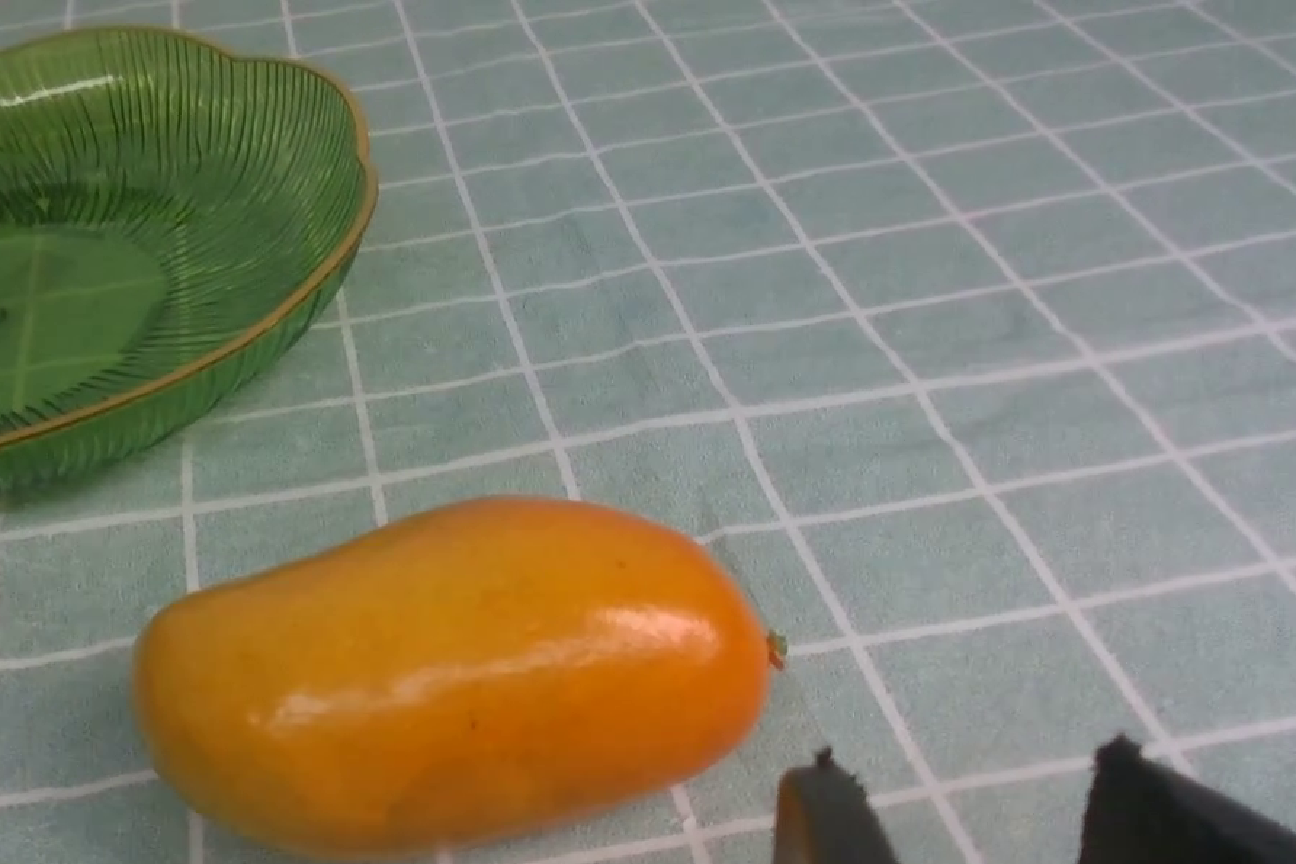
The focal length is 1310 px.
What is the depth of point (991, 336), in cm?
35.8
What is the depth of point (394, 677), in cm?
22.6
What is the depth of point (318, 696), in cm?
22.6
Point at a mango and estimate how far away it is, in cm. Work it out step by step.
Position in the image: (432, 691)
Opposite edges: (155, 764), (744, 596)
Apparent size = sqrt((744 - 155)^2 + (764 - 596)^2) = 612 px
Actual size: about 11.2 cm
Depth = focal length * actual size / apparent size = 1310 * 11.2 / 612 = 24.0 cm
